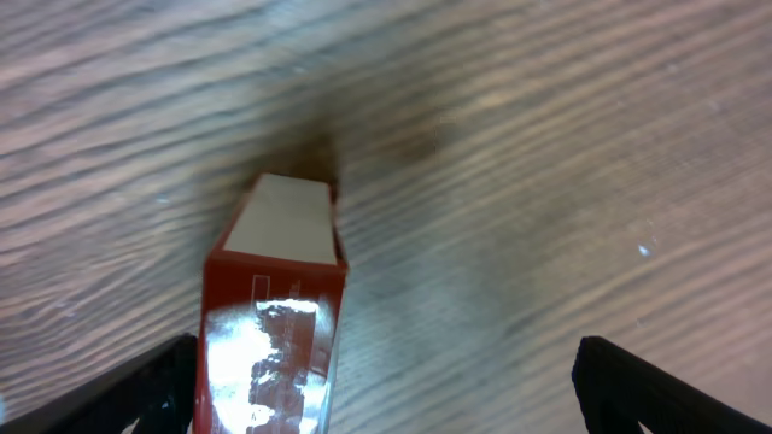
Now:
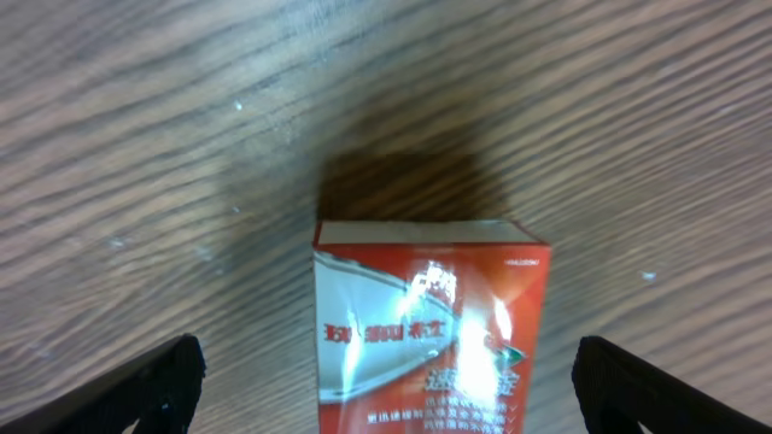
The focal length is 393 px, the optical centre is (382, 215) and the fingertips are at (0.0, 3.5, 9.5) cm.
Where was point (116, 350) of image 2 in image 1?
[147, 311]
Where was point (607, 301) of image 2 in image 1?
[607, 273]
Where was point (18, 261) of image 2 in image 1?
[54, 214]
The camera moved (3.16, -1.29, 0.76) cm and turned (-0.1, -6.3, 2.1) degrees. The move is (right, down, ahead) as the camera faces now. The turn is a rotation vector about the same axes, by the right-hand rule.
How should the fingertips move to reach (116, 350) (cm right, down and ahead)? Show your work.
Same point in image 1: (147, 311)
Lens distortion: small
Without the rotation = (147, 311) rotated by (0.1, 6.3, -2.1) degrees = (206, 312)
Shift in x = 206 - 116 = 90 px
Pixels from centre = 206 - 382 = -176 px
Depth = (focal length · move right - pixels from centre · move ahead) / shift = (393 · 3.16 - (-176) · 0.76) / 90 = (1241.88 - (-133.76)) / 90 = 1375.64 / 90 = 15.3 cm
Right of the camera = (x - centre x) · depth / focal length = (116 - 382) · 15.3 / 393 = -10.4 cm
Down from the camera = (y - centre y) · depth / focal length = (350 - 215) · 15.3 / 393 = 5.3 cm
From the fingertips = (right, down, depth) - fingertips = (-10.4, 5.3, 15.3) - (0.0, 3.5, 9.5) = (-10.4, 1.8, 5.8) cm
Between the fingers? no
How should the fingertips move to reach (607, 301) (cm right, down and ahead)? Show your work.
Same point in image 1: (607, 273)
Lens distortion: small
Without the rotation = (607, 273) rotated by (0.1, 6.3, -2.1) degrees = (671, 267)
Shift in x = 671 - 607 = 64 px
Pixels from centre = 671 - 382 = 289 px
Depth = (focal length · move right - pixels from centre · move ahead) / shift = (393 · 3.16 - 289 · 0.76) / 64 = (1241.88 - 219.64) / 64 = 1022.24 / 64 = 16.0 cm
Right of the camera = (x - centre x) · depth / focal length = (607 - 382) · 16.0 / 393 = 9.2 cm
Down from the camera = (y - centre y) · depth / focal length = (301 - 215) · 16.0 / 393 = 3.5 cm
From the fingertips = (right, down, depth) - fingertips = (9.2, 3.5, 16.0) - (0.0, 3.5, 9.5) = (9.2, 0.0, 6.5) cm
Between the fingers? no
